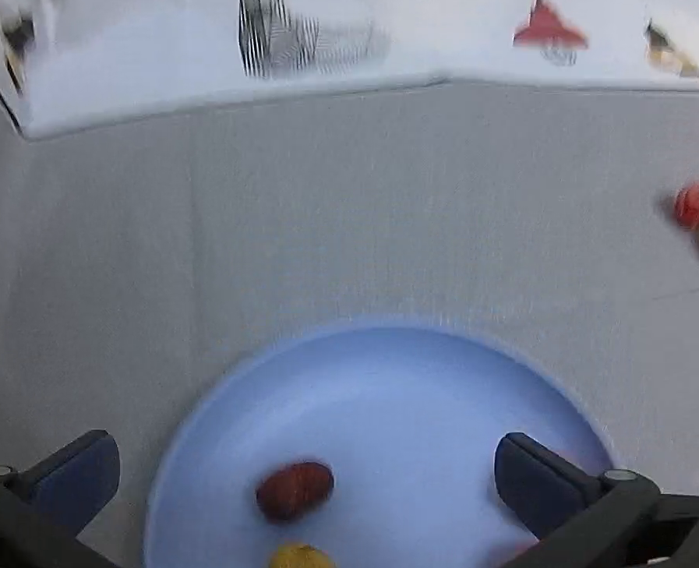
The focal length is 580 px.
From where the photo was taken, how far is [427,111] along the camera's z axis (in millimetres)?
398

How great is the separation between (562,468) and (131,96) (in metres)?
0.39

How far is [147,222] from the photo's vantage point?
32.1 centimetres

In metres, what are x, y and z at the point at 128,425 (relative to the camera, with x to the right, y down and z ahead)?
(-0.101, 0.065, 0.246)

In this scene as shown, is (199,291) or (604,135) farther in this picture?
(604,135)

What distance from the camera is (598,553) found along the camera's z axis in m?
0.07

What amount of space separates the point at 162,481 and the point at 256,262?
0.14 m

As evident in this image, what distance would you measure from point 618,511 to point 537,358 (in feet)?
0.69

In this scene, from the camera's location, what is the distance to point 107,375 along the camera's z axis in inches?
10.28

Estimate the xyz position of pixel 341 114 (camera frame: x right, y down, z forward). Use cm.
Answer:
(-0.5, -11.8, 39.0)

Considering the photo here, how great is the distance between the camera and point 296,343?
0.25 m

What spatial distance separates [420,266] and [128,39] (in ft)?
0.98

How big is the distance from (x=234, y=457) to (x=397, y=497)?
70 mm

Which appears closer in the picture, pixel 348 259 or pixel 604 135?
pixel 348 259

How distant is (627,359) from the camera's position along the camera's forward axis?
0.937 feet

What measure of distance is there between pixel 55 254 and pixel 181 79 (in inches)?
6.98

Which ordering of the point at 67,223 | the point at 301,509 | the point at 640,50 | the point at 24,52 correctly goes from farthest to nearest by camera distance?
the point at 640,50, the point at 24,52, the point at 67,223, the point at 301,509

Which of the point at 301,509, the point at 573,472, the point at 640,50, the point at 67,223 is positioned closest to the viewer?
the point at 573,472

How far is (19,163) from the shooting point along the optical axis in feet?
1.12

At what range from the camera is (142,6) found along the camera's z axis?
410 millimetres

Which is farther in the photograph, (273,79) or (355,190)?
(273,79)

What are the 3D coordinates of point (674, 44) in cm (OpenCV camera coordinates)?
(33.6, -24.4, 48.9)

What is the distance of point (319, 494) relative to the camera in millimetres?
221
